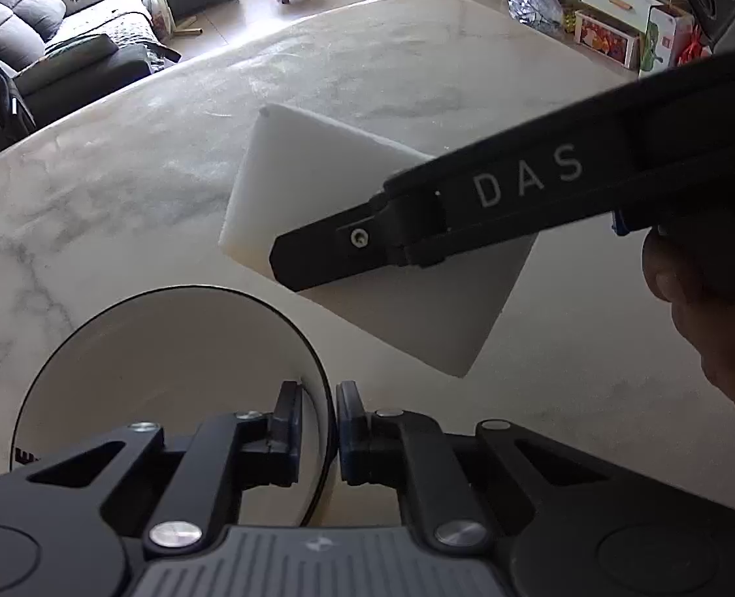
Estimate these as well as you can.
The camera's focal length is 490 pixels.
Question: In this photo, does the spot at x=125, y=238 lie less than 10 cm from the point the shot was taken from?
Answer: no

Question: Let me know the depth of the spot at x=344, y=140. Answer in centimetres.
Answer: 14.6 cm

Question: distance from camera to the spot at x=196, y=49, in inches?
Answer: 85.1 in

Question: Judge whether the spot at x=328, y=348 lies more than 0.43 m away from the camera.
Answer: no

